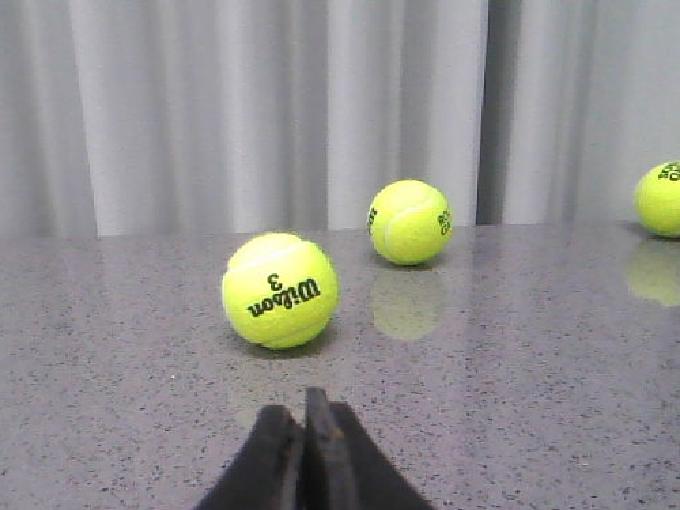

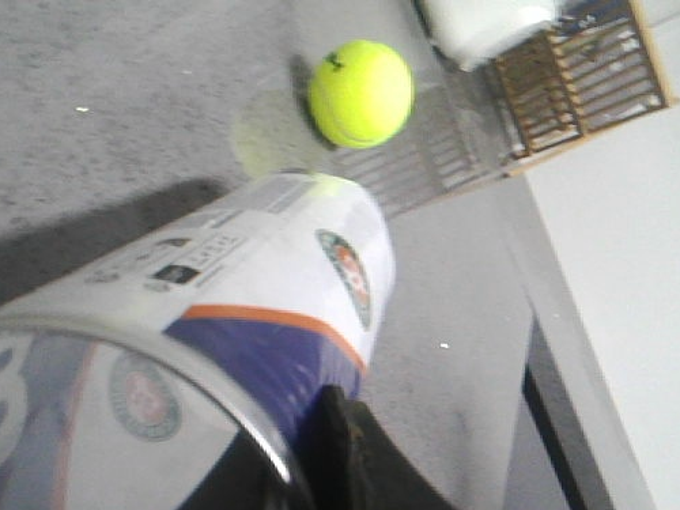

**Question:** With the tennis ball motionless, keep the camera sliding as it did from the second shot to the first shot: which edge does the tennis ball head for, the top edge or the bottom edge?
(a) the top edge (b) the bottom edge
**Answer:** (b) the bottom edge

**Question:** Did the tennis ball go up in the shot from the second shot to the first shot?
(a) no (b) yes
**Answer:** (a) no

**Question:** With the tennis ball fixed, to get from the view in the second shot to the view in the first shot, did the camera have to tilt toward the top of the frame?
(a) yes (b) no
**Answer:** (a) yes

